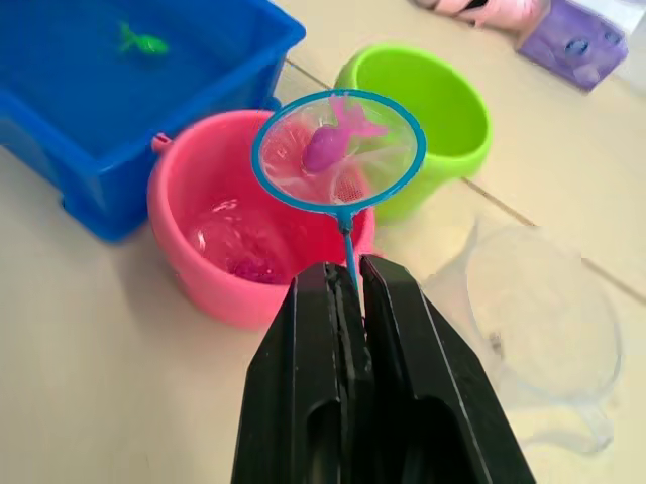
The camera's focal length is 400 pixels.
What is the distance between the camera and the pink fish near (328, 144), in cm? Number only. 17.9
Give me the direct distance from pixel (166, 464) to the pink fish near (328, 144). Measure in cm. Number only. 18.4
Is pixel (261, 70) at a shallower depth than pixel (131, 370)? No
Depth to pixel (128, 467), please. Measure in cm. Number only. 20.0
